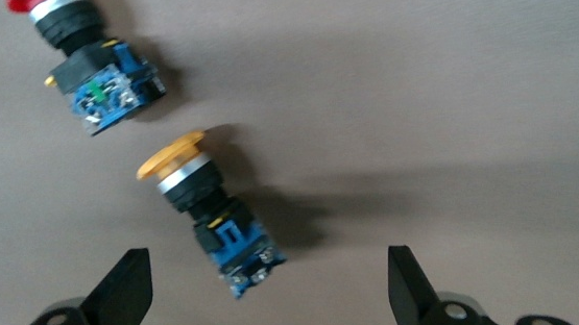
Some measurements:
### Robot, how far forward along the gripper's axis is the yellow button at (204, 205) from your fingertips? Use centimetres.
3.0 cm

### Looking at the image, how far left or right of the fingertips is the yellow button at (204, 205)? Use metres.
0.033 m to the left

